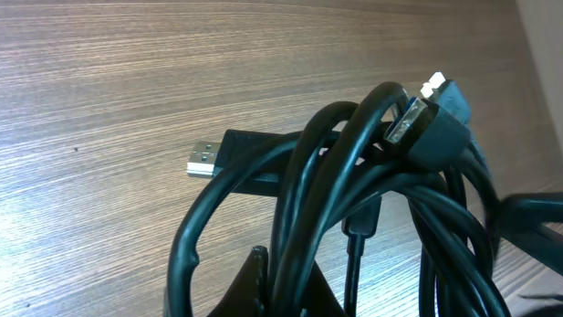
Query: Estimate how far from the lens the silver-tipped plug at column 202, row 157 is. Use inches.
Result: 4.2
Query: Between the spot at pixel column 30, row 244 and the spot at pixel column 264, row 270, which is nearer the lens?
Result: spot at pixel column 264, row 270
Query: How far does the spot at pixel column 44, row 221 lie from the point of view of this shot? Use inches.
Result: 11.1
Query: How much farther than the spot at pixel column 126, row 176 is the spot at pixel column 208, row 18 from the camera? Use inches.
Result: 2.2
